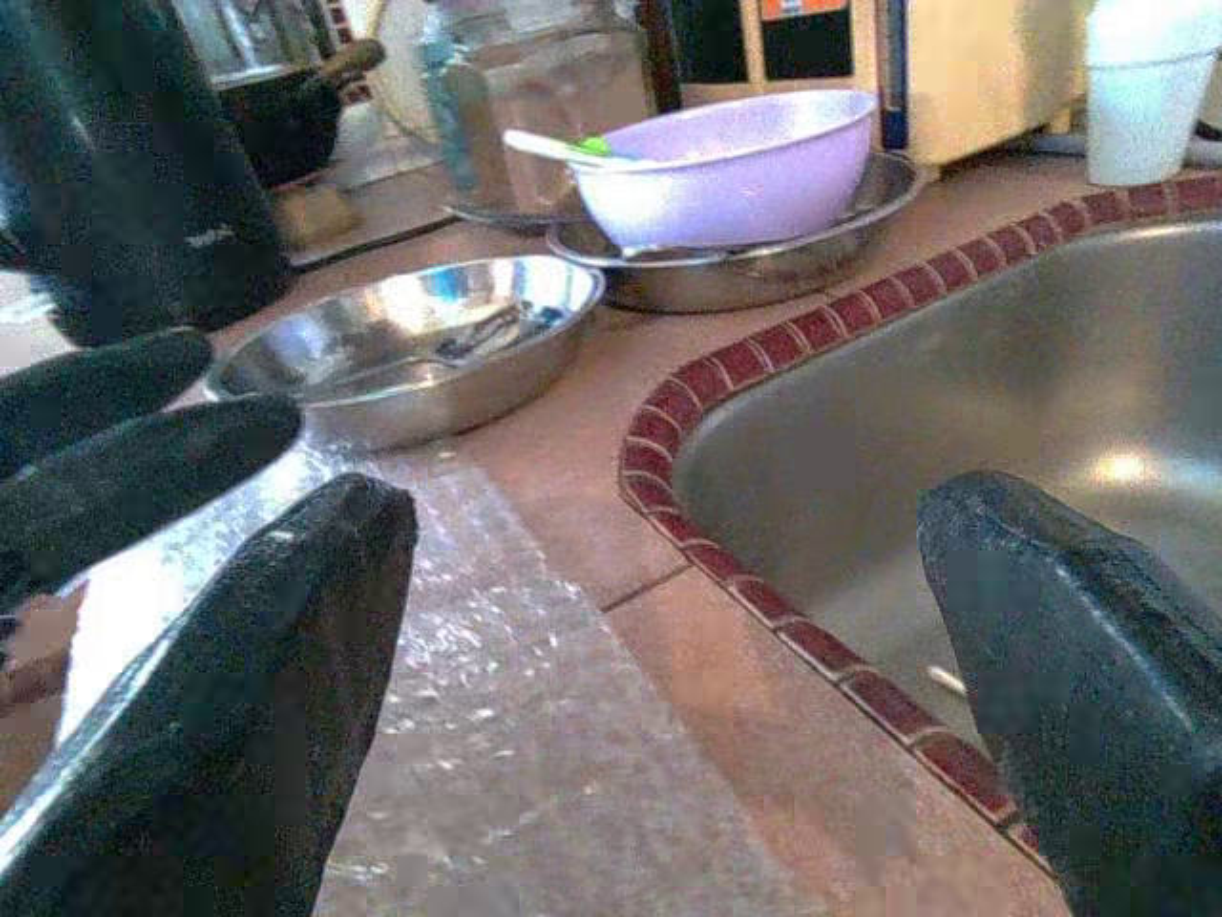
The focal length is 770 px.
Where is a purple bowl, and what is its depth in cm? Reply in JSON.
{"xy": [757, 170], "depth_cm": 30.2}
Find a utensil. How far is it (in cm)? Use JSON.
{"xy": [379, 325], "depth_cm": 36.8}
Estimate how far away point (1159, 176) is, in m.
0.35
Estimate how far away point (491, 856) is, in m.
0.13
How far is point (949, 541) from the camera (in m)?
0.09
